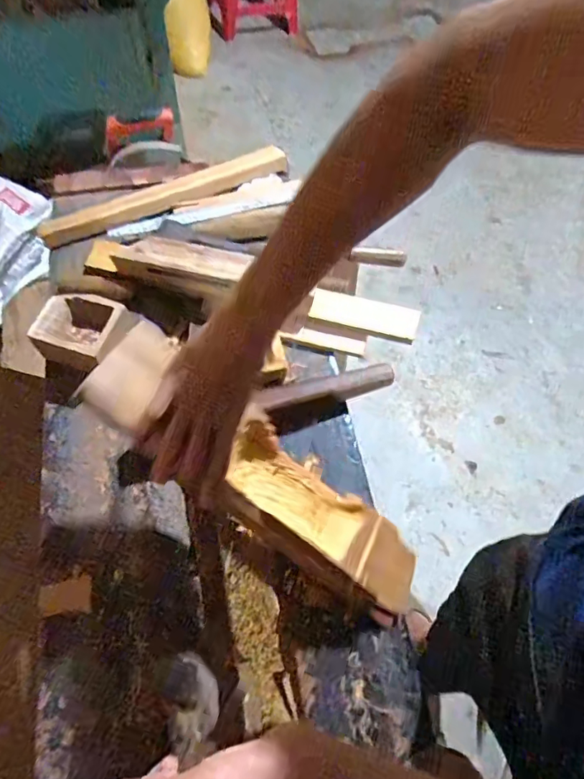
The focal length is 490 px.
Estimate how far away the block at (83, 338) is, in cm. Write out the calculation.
Opposite edges: (102, 297), (57, 363)
Real span ≈ 10.7 cm
Span in the image = √((102 - 57)² + (363 - 297)²) = 80 px
Depth = focal length · real span / span in the image = 490 · 10.7 / 80 = 65.5 cm
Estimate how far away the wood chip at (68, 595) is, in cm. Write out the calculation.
Opposite edges: (39, 595), (91, 595)
Real span ≈ 5.6 cm
Span in the image = 91 - 39 = 52 px
Depth = focal length · real span / span in the image = 490 · 5.6 / 52 = 52.8 cm
